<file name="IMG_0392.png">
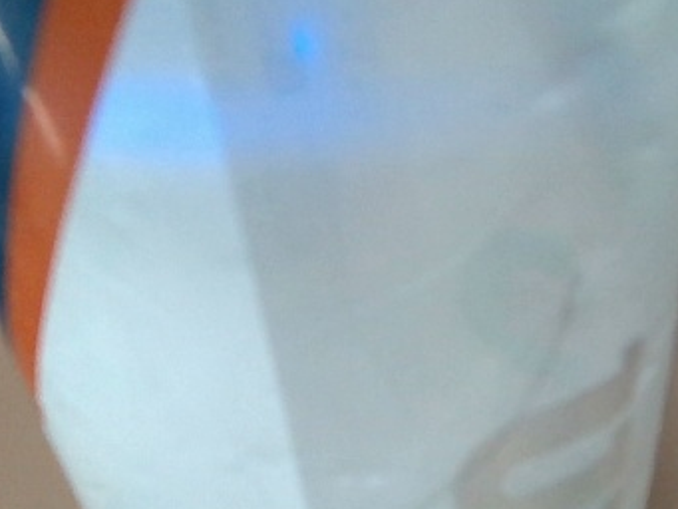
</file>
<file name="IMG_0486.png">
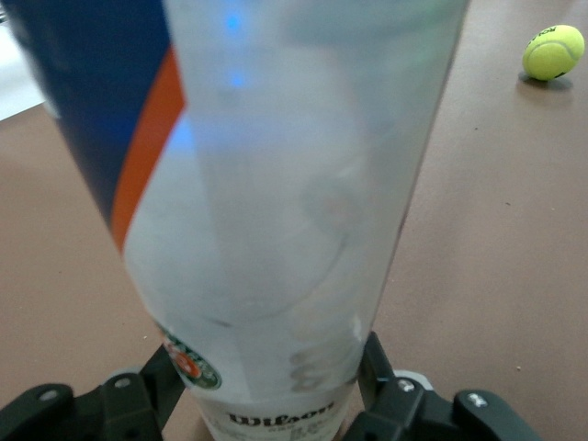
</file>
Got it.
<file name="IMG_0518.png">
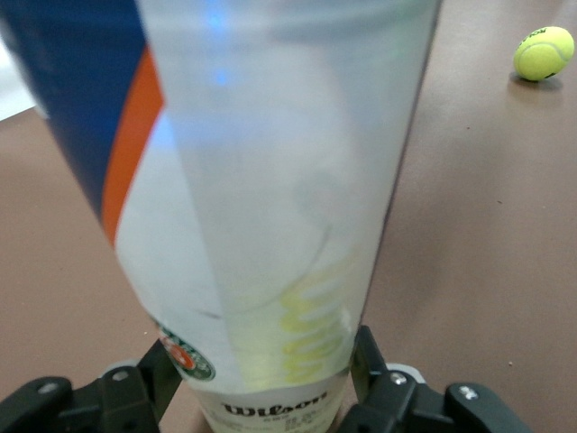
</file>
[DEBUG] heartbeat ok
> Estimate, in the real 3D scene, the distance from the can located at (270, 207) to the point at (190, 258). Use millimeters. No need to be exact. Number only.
21
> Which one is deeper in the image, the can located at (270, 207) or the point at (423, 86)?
point at (423, 86)
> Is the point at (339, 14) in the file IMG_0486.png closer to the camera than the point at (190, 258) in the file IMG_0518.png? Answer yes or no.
yes
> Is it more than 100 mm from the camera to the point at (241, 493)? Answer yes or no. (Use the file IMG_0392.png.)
no
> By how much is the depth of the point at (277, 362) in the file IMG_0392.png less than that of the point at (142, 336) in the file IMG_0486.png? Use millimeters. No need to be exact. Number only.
160
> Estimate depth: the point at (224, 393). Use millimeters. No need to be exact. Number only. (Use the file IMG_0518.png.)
111
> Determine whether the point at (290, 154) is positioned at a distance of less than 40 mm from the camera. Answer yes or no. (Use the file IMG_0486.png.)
no
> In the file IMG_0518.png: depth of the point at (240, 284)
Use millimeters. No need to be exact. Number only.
81
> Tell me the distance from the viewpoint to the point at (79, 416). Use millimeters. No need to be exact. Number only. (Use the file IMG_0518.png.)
101
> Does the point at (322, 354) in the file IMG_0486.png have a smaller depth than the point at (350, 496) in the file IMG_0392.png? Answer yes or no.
no
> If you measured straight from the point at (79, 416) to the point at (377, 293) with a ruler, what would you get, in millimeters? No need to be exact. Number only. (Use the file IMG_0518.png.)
189
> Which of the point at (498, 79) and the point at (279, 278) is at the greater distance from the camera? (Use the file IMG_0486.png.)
point at (498, 79)
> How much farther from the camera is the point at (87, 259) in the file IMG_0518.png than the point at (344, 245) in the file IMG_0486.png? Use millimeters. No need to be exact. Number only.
183
